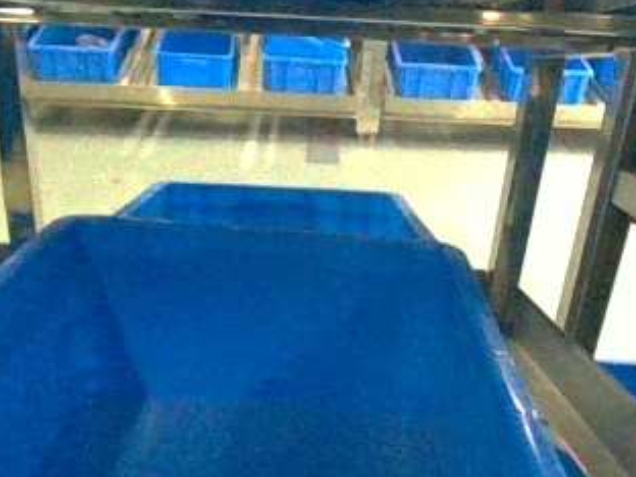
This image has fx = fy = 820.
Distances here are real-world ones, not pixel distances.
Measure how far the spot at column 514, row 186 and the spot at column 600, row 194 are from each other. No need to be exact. Roughly 10 centimeters in a straight line.
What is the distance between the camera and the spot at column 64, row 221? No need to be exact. I'd estimate 65 centimeters.
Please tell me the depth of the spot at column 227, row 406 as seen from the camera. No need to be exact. It's about 70 centimeters away.
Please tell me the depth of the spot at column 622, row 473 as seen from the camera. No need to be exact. 70 centimeters from the camera.
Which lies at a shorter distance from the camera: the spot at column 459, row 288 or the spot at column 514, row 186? The spot at column 459, row 288 is nearer the lens.
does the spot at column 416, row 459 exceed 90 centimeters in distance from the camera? No
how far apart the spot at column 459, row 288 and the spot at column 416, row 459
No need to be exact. Roughly 15 centimeters.
